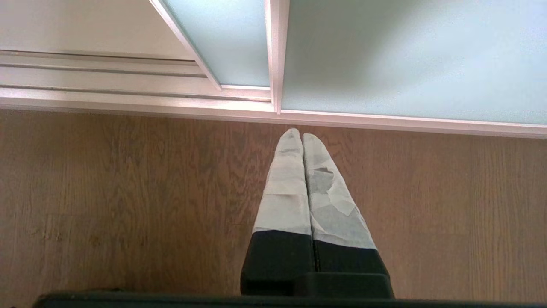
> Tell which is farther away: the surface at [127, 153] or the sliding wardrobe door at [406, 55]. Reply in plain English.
It would be the surface at [127, 153].
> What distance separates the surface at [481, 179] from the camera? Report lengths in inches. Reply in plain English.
It's about 23.7 inches away.
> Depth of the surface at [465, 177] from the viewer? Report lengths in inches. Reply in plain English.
23.7 inches.
